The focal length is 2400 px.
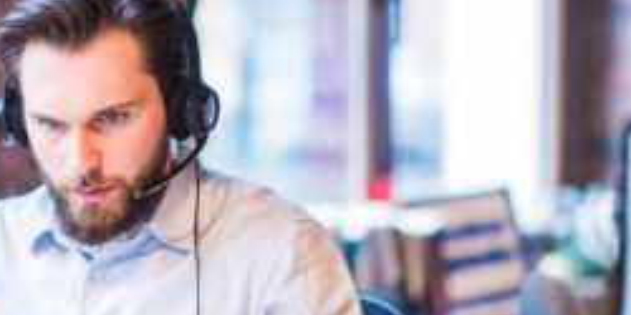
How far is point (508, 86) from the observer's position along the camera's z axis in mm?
5804

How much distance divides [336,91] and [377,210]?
39 centimetres

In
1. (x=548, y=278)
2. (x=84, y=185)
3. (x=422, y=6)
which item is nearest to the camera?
(x=84, y=185)

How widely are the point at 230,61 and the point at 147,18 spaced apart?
2273 mm

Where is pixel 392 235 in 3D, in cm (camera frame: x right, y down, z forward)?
(15, 15, 472)

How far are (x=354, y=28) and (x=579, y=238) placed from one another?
708 millimetres

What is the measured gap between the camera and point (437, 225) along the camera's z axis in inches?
191

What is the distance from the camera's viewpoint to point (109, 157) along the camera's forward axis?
270 centimetres

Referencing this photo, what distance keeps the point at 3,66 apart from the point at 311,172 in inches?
96.7

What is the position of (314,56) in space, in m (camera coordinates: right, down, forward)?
(0.00, -0.22, 5.19)

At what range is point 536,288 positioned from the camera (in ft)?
12.4

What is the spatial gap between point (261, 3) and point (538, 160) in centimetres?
107

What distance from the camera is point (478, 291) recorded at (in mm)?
5049

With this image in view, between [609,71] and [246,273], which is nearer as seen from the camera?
[246,273]

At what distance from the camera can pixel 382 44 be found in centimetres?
524

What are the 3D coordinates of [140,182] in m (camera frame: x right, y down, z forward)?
(-0.20, 0.03, 2.71)

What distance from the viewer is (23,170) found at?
3891mm

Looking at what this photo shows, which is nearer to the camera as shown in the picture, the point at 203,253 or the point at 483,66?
the point at 203,253

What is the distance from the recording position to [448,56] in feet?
18.2

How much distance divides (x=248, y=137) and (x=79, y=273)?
2.28 meters

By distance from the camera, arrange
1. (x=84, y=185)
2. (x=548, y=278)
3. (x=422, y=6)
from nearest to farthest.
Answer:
(x=84, y=185) → (x=548, y=278) → (x=422, y=6)

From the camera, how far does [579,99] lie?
595 centimetres
